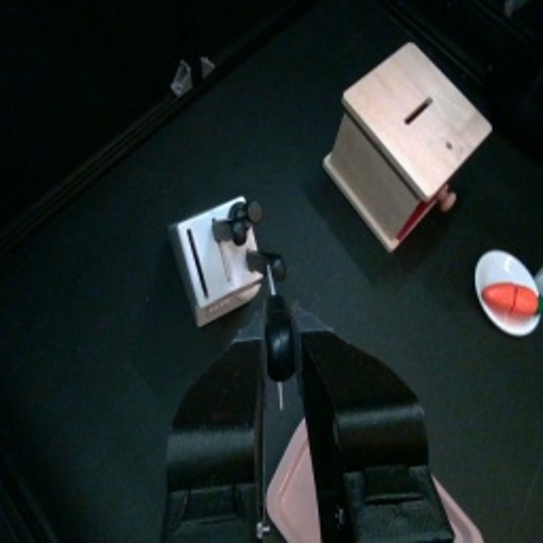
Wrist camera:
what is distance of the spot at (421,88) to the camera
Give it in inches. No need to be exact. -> Roughly 17 inches.
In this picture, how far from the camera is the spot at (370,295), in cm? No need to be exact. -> Roughly 46 centimeters.
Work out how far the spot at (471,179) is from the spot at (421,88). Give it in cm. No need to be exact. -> Roughly 18 centimeters.
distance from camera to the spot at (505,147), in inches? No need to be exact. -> Roughly 23 inches.
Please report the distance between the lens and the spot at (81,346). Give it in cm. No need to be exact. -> Roughly 40 centimeters.
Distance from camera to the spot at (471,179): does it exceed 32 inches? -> Nope.
